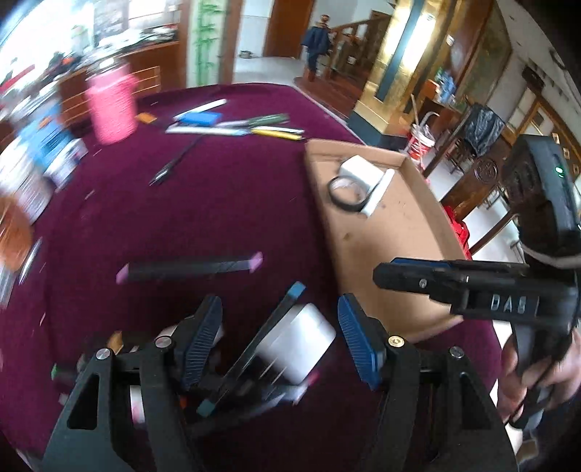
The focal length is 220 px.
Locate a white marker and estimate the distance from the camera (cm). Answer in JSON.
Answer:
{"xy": [376, 196], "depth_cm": 30.2}

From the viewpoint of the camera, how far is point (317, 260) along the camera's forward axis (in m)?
0.249

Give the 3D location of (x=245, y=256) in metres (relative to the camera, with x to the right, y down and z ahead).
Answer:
(-0.034, 0.018, 0.223)

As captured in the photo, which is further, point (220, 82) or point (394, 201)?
point (220, 82)

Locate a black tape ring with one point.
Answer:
[345, 189]

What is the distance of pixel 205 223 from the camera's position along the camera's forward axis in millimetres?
250

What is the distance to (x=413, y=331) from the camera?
0.210m

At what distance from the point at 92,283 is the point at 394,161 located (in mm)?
494

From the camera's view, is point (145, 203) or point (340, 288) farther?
point (145, 203)

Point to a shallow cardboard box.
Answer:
(407,254)

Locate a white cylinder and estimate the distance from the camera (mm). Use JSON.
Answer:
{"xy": [298, 341], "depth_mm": 166}

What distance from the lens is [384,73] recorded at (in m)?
1.449

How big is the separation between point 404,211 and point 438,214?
2.38 inches

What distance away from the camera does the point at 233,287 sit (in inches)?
8.45

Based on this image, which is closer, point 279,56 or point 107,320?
point 107,320

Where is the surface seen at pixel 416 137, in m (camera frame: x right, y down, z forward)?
(1.360, -0.999, 1.745)

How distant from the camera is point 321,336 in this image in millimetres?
175

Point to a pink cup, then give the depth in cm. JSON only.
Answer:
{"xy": [111, 109], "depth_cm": 24.6}

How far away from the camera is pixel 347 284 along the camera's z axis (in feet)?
0.683

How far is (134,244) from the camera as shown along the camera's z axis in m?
0.215

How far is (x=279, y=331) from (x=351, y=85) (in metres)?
3.127

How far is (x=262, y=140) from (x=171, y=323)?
31.7cm

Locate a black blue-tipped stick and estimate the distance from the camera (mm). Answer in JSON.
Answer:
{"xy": [269, 327], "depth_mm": 187}
